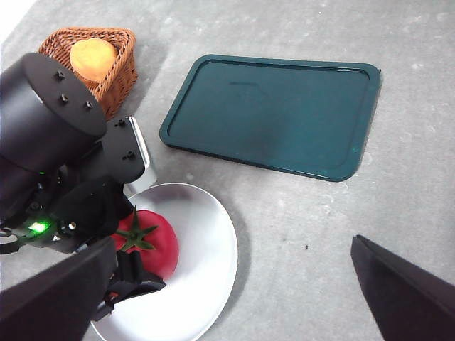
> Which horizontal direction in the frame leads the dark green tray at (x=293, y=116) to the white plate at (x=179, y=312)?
left
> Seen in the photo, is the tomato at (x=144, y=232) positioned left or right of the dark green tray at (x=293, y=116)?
left
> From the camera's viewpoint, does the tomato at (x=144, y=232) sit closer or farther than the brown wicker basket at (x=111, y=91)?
closer
